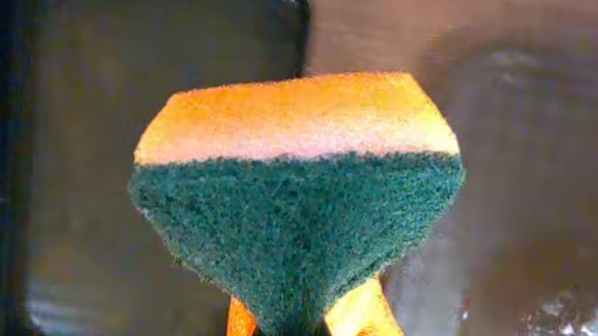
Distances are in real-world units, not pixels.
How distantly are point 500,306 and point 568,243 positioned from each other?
0.060 metres

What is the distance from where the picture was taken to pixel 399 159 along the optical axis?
0.231 ft

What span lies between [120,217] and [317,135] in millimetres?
254

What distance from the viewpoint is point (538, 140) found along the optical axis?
281 mm

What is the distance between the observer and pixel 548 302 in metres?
0.294

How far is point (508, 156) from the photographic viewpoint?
0.928 feet

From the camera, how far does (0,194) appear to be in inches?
11.28

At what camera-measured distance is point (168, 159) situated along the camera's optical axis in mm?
72

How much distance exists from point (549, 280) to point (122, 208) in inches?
11.34

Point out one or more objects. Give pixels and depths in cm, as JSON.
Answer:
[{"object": "sponge", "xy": [295, 196], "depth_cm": 7.0}, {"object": "wet brown tray", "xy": [568, 182], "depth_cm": 28.4}]

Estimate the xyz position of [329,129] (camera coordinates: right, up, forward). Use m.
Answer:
(0.005, 0.006, 0.074)

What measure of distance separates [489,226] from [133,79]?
248 mm

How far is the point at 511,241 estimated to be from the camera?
0.949 ft

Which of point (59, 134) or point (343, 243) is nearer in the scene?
point (343, 243)

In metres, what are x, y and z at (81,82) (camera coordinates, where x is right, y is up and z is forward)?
(-0.139, 0.054, 0.283)

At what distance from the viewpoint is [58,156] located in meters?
0.289
